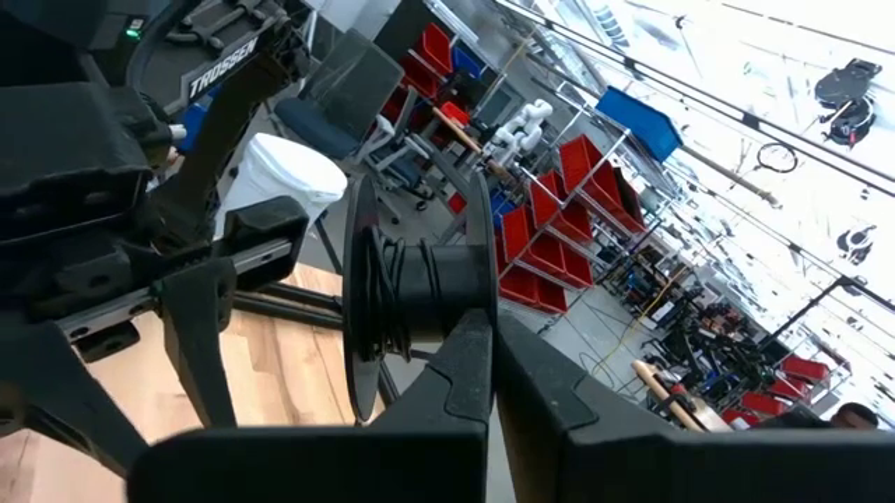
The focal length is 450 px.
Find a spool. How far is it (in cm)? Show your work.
Pixel: (414, 284)
Edges: (342, 299), (496, 295)
Span in the image = sqrt((496 - 342)^2 + (299 - 295)^2) = 154 px
Real span ≈ 3.8 cm
Distance from the camera = focal length * real span / span in the image = 450 * 3.8 / 154 = 11.1 cm
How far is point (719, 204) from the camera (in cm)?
440.0
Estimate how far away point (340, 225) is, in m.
3.235
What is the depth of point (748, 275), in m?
4.355
